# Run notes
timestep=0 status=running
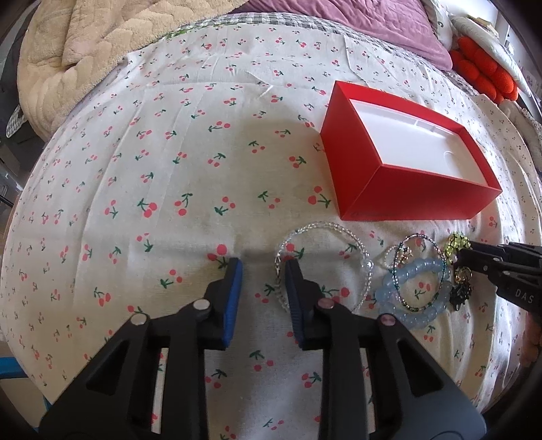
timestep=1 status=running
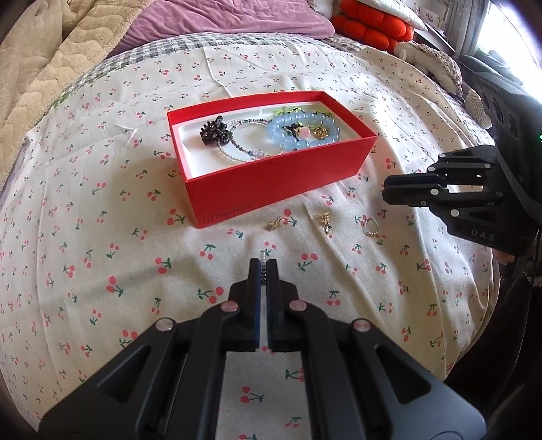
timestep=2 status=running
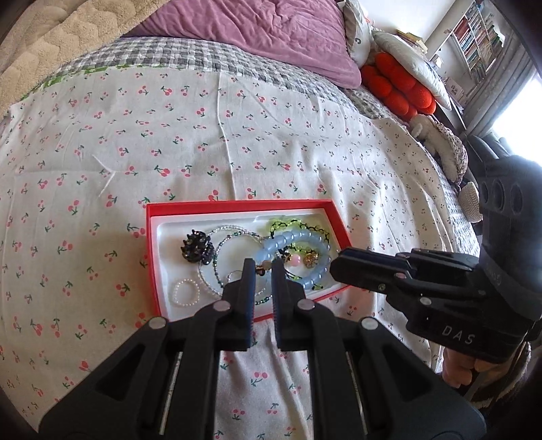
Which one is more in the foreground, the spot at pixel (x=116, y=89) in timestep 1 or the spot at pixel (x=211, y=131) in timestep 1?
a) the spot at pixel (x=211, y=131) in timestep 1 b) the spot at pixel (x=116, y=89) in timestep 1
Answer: a)
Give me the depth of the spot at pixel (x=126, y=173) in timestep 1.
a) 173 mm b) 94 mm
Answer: a)
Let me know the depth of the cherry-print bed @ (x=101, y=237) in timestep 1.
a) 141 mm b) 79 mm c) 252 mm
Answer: a)
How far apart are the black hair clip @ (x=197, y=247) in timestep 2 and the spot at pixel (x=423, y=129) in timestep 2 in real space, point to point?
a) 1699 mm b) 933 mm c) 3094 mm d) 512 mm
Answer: b)
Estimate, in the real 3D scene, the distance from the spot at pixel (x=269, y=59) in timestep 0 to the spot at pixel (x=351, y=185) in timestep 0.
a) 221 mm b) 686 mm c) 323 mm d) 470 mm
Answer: a)
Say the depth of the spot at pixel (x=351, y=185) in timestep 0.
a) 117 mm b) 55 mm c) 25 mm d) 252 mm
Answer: a)
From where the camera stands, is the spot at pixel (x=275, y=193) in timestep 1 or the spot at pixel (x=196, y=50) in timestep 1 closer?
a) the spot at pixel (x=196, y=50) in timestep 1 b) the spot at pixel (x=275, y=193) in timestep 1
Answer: b)
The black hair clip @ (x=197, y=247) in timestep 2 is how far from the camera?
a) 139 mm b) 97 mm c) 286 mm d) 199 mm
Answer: a)
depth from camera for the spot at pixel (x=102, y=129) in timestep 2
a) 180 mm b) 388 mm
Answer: a)
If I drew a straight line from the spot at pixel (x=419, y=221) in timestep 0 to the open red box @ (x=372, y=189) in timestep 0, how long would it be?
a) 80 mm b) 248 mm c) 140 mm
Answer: a)
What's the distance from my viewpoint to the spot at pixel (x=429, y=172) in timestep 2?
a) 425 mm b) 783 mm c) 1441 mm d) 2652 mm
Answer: a)
